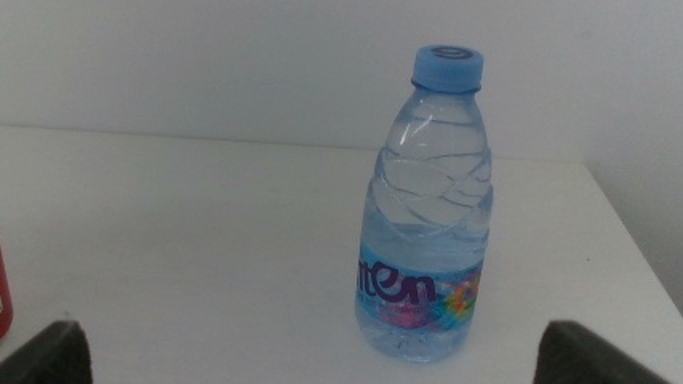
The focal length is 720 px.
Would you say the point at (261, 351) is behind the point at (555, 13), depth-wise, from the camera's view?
no
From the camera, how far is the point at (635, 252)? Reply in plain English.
Its depth is about 528 millimeters.
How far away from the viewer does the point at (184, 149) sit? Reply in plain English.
Roughly 632 millimeters from the viewpoint.
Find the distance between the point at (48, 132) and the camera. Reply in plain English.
About 645 millimeters.
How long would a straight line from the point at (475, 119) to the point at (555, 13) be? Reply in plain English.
Just about 290 millimeters.
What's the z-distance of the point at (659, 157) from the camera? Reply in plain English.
The point at (659, 157) sits about 653 millimeters away.
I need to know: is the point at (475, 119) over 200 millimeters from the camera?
yes
